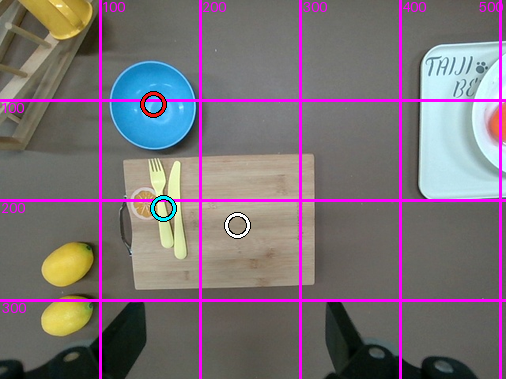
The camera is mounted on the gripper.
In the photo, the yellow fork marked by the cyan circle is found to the left of the gripper.
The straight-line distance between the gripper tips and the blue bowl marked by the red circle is 17.3 in.
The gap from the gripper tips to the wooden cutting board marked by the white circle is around 15.0 in.
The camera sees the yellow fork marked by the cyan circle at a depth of 21.0 in.
